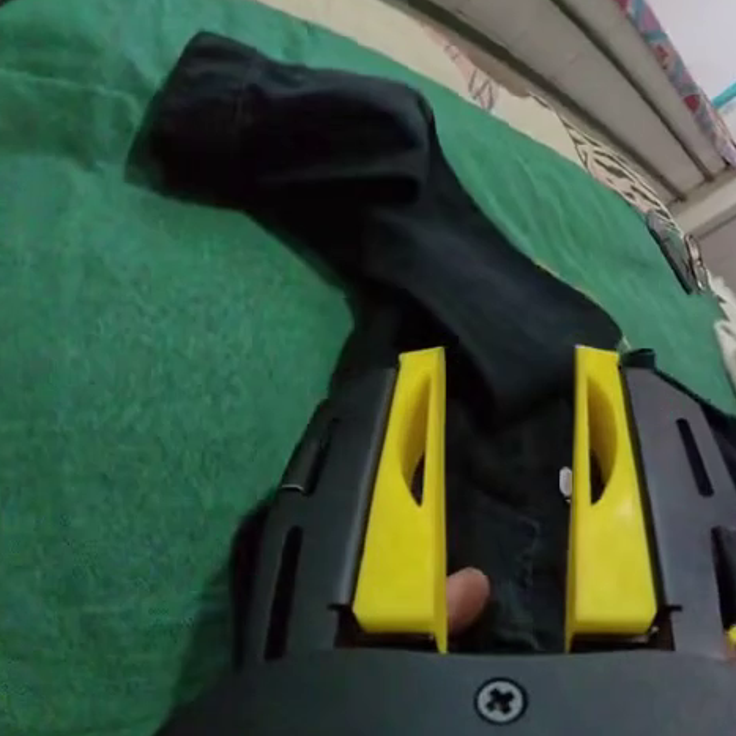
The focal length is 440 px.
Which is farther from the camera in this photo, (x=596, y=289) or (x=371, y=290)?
(x=596, y=289)

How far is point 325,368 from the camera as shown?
0.20 metres

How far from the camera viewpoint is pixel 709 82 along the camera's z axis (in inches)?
65.75

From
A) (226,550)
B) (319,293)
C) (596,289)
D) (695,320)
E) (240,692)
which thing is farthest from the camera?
(695,320)

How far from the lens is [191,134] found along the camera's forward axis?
19.7 cm

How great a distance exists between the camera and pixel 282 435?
0.584 ft

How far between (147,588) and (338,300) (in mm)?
150

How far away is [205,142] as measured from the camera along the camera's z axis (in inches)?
7.84

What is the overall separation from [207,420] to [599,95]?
155.8 centimetres

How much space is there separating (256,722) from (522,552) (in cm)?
18.2

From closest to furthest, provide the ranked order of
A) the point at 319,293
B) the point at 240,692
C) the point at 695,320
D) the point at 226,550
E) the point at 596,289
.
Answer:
the point at 240,692 → the point at 226,550 → the point at 319,293 → the point at 596,289 → the point at 695,320

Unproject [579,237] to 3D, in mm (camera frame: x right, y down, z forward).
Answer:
(233, -152, 447)

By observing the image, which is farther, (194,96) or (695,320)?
(695,320)

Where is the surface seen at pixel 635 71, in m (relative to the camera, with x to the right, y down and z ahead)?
(0.786, -0.981, 1.045)

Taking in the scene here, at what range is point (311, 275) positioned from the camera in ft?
0.73

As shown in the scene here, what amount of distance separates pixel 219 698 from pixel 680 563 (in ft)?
0.25

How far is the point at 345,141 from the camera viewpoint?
20.8 cm

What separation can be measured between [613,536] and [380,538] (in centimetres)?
4.2

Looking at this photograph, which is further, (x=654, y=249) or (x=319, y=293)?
(x=654, y=249)

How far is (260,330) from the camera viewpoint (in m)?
0.20

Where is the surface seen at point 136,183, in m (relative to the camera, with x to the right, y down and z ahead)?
(-0.118, -0.085, 0.199)

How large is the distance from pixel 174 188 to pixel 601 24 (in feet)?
4.21

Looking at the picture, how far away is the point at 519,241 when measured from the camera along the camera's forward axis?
14.22 inches
